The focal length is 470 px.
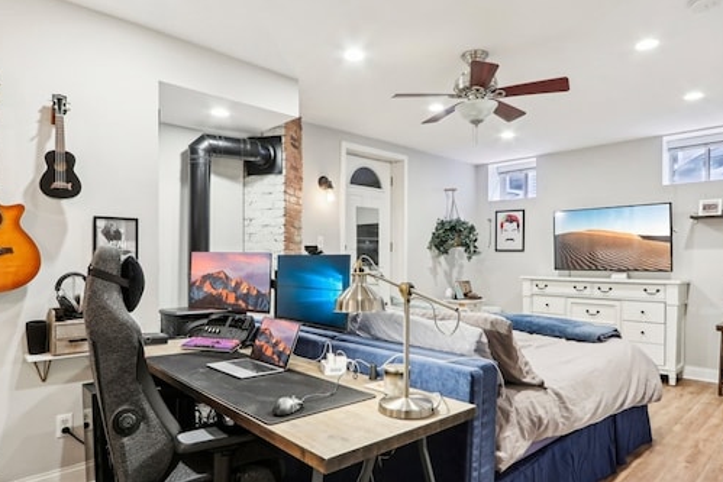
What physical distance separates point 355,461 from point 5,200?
7.14 ft

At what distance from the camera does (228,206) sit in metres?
4.14

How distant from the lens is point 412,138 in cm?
524

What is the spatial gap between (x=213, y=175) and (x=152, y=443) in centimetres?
299

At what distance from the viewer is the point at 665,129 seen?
15.5 ft

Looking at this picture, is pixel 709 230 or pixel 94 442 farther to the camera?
pixel 709 230

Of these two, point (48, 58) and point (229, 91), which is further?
point (229, 91)

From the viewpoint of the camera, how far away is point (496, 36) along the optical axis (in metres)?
2.87

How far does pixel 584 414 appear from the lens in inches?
87.1

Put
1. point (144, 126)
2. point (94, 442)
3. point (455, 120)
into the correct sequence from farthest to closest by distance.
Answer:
point (455, 120) → point (144, 126) → point (94, 442)

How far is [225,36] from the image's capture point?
2.93m

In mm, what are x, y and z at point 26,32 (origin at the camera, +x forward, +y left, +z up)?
(2444, 1672, 1040)

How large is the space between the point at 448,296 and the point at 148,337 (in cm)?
408

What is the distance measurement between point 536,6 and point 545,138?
2859mm

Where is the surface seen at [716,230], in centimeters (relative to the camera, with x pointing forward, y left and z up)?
(461, -355, 10)

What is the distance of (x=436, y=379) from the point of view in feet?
5.65

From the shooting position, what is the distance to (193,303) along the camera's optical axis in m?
2.54

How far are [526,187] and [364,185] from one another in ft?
7.64

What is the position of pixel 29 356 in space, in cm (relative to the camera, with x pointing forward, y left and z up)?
(232, 162, -57)

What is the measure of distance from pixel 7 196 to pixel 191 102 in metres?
1.29

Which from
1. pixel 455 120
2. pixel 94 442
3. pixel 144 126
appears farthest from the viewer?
pixel 455 120

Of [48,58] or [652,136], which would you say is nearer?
[48,58]

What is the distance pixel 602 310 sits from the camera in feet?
16.3
